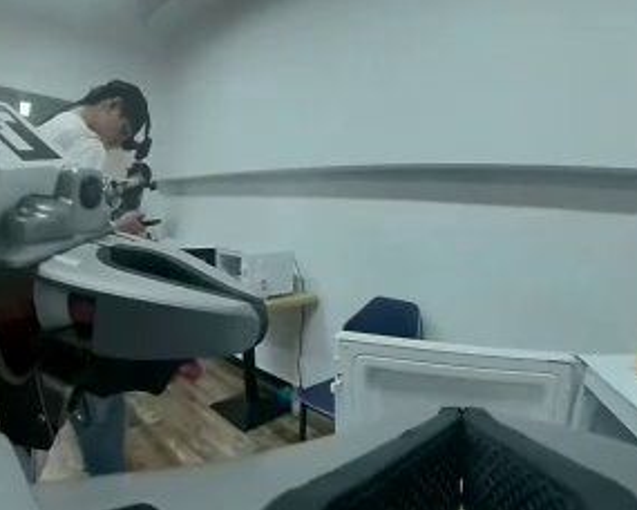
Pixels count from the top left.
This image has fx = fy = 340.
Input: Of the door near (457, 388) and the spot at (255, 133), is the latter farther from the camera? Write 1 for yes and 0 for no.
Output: 1
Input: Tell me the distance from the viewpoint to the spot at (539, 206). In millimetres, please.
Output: Maybe 1194 mm.
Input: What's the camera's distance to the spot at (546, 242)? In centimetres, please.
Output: It's roughly 117.6 cm from the lens.
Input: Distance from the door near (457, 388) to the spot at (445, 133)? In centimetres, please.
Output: It's about 125.4 cm.
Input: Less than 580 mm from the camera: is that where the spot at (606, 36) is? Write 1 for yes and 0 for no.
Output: 0
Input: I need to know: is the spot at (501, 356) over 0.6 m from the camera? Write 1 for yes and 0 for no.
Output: 0
